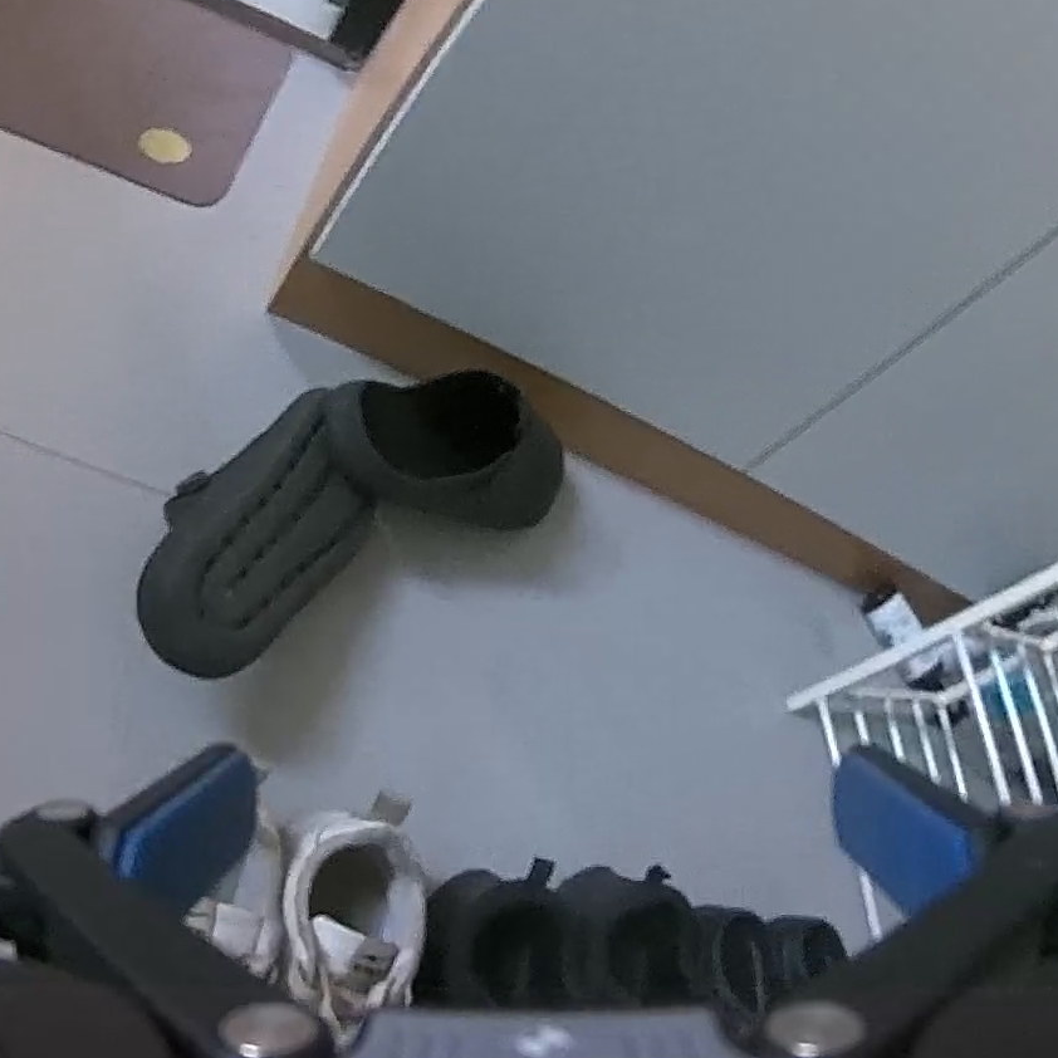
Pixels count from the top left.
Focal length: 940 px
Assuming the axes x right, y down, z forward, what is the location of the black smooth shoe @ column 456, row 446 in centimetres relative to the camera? (-7.2, -7.5, 75.6)
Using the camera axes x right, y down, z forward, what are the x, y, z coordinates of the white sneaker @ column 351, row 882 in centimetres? (-12.3, 21.7, 55.5)
